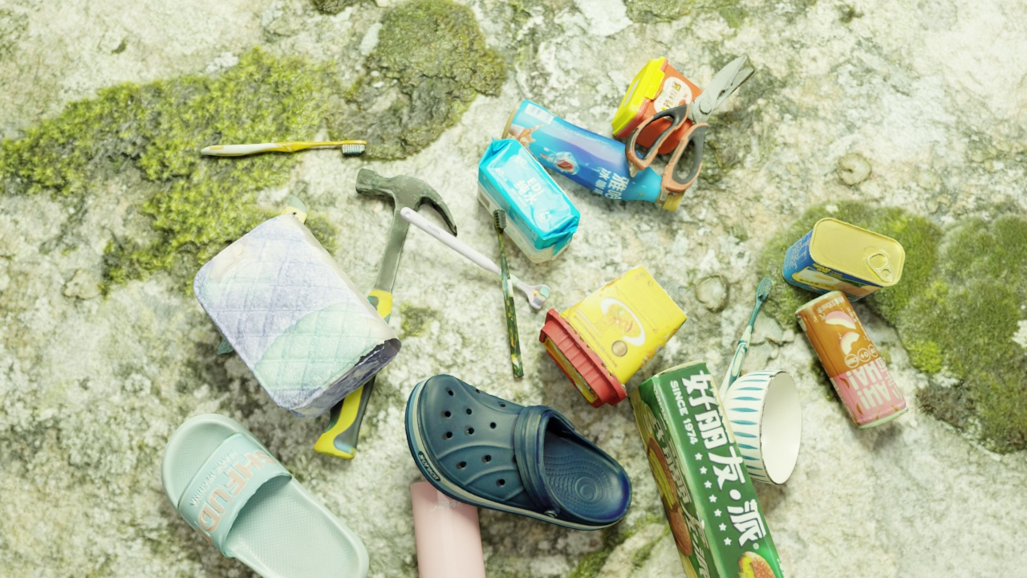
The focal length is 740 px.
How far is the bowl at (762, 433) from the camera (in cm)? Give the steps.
Edges: (750, 372), (785, 481)
True size: about 12.0 cm
Size in pixels = sqrt((785 - 750)^2 + (481 - 372)^2) = 114 px
Distance = focal length * true size / size in pixels = 740 * 12.0 / 114 = 77.9 cm
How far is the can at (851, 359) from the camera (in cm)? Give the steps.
Edges: (817, 297), (886, 422)
True size: about 15.7 cm
Size in pixels = sqrt((886 - 817)^2 + (422 - 297)^2) = 143 px
Distance = focal length * true size / size in pixels = 740 * 15.7 / 143 = 81.2 cm
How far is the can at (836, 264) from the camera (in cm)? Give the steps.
Edges: (791, 246), (898, 281)
True size: about 12.7 cm
Size in pixels = sqrt((898 - 791)^2 + (281 - 246)^2) = 113 px
Distance = focal length * true size / size in pixels = 740 * 12.7 / 113 = 83.2 cm
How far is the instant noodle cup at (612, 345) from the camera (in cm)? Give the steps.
Edges: (564, 373), (662, 288)
True size: about 13.6 cm
Size in pixels = sqrt((662 - 564)^2 + (373 - 288)^2) = 130 px
Distance = focal length * true size / size in pixels = 740 * 13.6 / 130 = 77.4 cm
